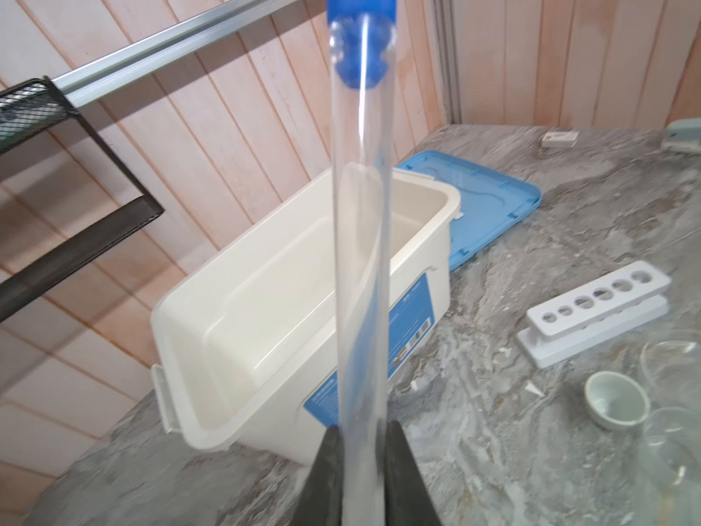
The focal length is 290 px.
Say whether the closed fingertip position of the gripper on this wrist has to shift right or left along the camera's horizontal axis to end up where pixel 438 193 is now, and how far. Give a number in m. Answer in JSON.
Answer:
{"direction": "right", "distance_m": 0.094}

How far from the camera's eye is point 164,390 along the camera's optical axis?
0.987 feet

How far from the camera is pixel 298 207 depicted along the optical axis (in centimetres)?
43.9

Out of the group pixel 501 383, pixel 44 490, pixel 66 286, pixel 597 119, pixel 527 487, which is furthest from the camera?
pixel 597 119

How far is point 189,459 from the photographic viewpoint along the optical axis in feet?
1.337

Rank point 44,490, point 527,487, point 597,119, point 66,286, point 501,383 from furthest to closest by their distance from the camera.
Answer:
point 597,119
point 44,490
point 66,286
point 501,383
point 527,487

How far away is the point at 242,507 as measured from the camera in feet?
1.117

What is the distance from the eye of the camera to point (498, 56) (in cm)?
69.1

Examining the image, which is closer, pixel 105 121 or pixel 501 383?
pixel 501 383

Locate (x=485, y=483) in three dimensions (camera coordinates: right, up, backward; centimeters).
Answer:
(13.2, -19.9, -27.4)

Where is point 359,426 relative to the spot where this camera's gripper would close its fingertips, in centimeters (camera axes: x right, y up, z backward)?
(-0.1, 1.1, 1.3)

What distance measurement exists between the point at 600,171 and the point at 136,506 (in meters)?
0.848

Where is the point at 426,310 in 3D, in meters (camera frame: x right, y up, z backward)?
(0.096, -0.057, -0.363)

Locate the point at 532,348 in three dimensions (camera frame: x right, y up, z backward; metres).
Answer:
(0.212, -0.093, -0.331)

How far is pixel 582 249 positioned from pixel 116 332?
2.323 feet

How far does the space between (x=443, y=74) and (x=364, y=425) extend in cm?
89.9

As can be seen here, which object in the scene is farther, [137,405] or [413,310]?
[137,405]

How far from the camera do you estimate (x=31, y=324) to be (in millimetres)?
408

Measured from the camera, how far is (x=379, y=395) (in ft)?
0.266

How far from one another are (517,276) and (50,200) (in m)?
0.629

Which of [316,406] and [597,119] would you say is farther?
[597,119]

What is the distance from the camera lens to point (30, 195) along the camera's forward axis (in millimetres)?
380

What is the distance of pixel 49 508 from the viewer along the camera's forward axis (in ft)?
1.436

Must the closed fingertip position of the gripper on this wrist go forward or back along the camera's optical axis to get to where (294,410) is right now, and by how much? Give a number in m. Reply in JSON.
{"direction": "forward", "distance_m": 0.171}

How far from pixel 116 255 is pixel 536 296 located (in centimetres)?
60.0

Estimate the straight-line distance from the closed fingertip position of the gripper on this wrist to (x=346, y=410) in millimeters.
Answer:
20

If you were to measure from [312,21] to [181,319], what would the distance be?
0.520 m
